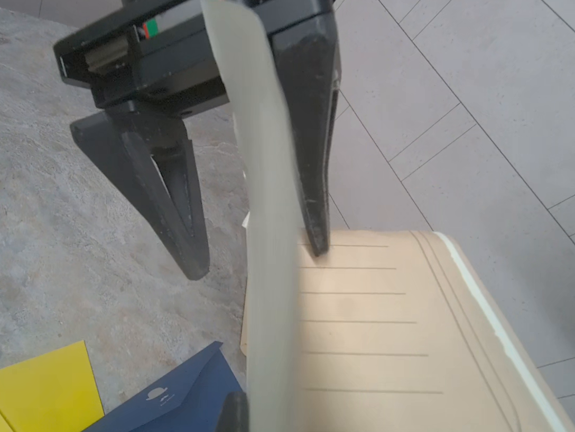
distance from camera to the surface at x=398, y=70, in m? approximately 0.604 metres
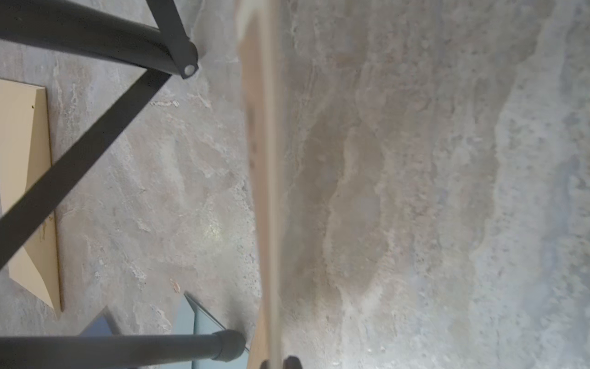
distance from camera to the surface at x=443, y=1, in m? approximately 0.137 metres
